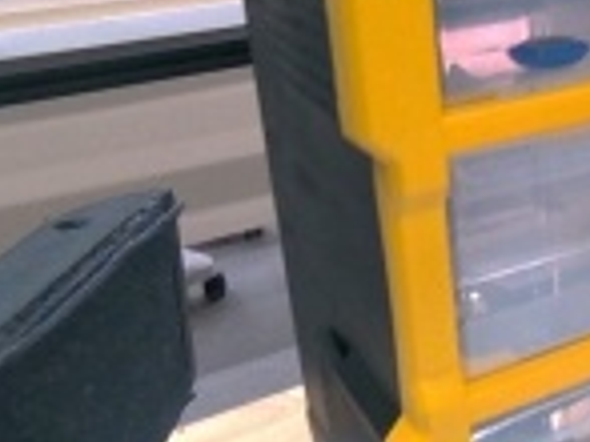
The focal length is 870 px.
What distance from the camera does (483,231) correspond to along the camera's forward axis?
262 millimetres

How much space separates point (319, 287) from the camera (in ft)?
1.109

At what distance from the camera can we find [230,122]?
1.523 m

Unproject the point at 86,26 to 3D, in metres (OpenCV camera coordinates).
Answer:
(-0.287, -0.281, 1.331)

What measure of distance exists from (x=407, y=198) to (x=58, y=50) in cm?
116.4

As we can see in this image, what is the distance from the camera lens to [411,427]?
0.274 metres

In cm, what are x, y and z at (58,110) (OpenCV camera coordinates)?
(-34.4, -17.1, 142.9)

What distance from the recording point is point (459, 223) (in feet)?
0.840

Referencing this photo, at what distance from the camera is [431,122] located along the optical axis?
0.233m

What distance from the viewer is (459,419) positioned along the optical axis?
26.8cm

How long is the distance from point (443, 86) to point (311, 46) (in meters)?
0.056

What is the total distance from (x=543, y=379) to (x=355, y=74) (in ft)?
0.405

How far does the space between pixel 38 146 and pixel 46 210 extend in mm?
99

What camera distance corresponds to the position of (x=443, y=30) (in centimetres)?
24.1

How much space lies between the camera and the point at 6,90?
3.480 feet

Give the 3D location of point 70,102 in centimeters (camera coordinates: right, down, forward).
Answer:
(-32.9, -18.4, 143.3)

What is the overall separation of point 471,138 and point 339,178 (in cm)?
5.5
